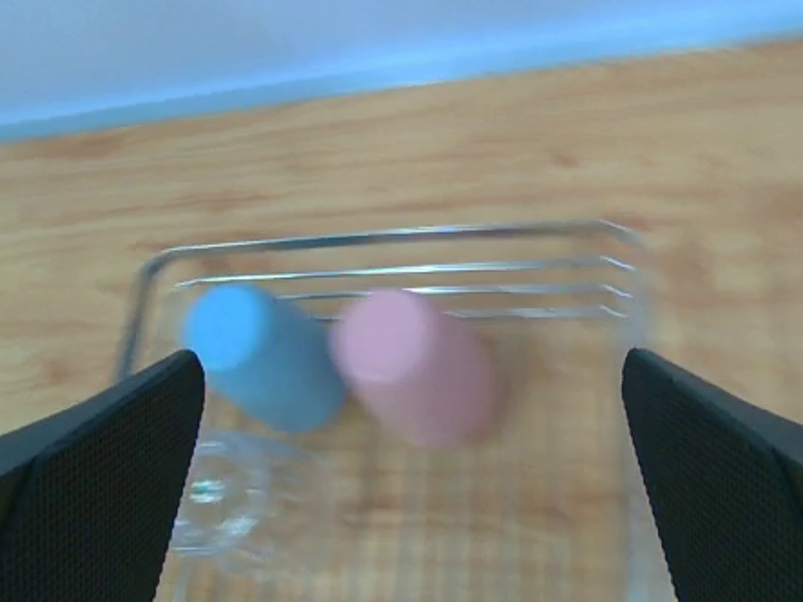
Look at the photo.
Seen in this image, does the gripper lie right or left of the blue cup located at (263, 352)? Right.
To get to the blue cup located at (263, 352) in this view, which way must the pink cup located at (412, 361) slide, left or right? Left.
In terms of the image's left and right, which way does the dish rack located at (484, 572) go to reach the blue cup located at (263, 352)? Left.
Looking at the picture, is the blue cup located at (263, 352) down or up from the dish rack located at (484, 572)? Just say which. Up.
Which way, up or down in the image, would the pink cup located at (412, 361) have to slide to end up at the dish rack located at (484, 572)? Down.
